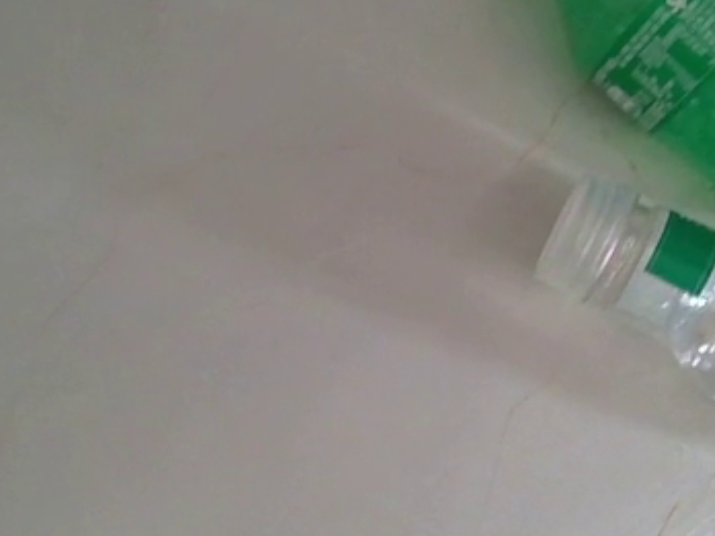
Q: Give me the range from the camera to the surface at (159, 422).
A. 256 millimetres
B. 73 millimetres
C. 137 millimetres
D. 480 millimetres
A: A. 256 millimetres
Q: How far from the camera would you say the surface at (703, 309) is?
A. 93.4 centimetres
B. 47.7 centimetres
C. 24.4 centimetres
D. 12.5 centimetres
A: C. 24.4 centimetres
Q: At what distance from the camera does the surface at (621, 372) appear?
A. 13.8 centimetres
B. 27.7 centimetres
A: B. 27.7 centimetres
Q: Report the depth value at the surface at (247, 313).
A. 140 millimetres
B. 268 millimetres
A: B. 268 millimetres
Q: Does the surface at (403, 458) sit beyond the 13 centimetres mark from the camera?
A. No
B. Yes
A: B. Yes
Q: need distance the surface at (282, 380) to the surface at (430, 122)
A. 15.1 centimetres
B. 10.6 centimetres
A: B. 10.6 centimetres
